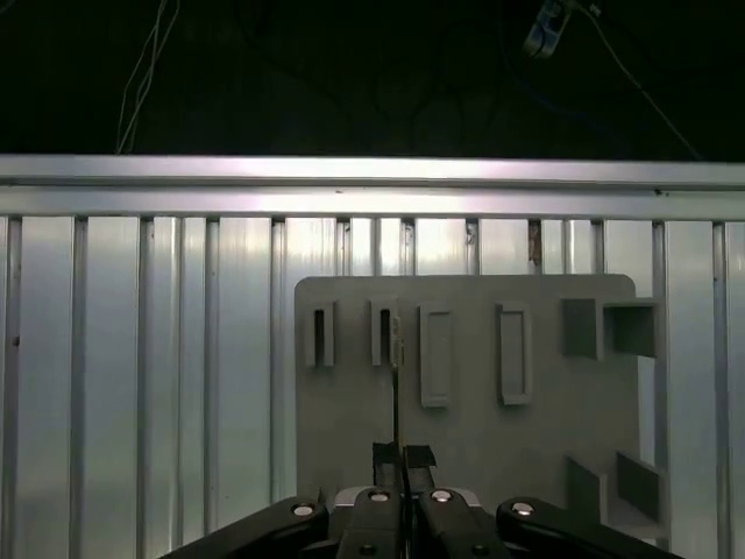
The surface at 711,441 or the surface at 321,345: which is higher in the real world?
The surface at 321,345.
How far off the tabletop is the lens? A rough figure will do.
Approximately 28 centimeters.
